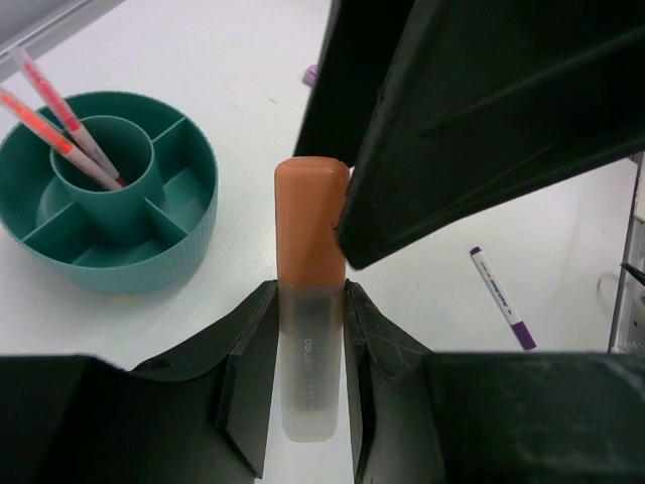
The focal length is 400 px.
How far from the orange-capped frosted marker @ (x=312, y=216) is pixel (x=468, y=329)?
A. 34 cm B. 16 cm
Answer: A. 34 cm
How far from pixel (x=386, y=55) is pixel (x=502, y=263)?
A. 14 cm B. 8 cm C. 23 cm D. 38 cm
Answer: D. 38 cm
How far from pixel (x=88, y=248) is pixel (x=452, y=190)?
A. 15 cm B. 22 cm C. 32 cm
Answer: C. 32 cm
